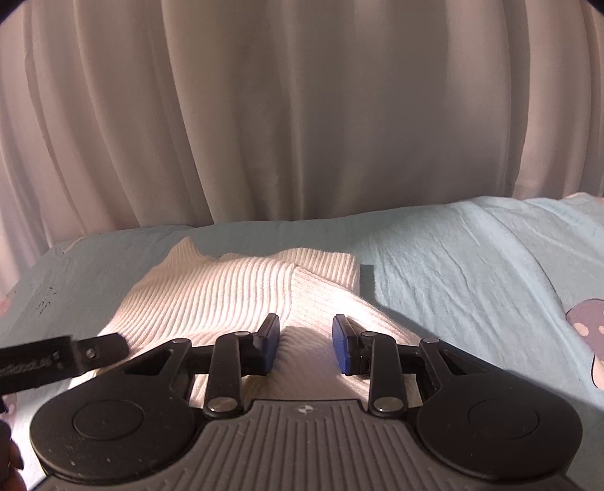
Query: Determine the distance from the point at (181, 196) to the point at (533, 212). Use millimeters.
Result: ~521 mm
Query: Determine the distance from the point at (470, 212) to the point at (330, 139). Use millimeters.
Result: ~210 mm
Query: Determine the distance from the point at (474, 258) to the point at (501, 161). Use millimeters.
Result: ~211 mm
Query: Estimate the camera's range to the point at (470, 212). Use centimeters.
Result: The camera is 30.3 cm from the point at (470, 212).
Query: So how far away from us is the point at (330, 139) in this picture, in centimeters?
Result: Estimated at 37.1 cm.
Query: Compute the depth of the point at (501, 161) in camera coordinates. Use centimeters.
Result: That's 33.8 cm.
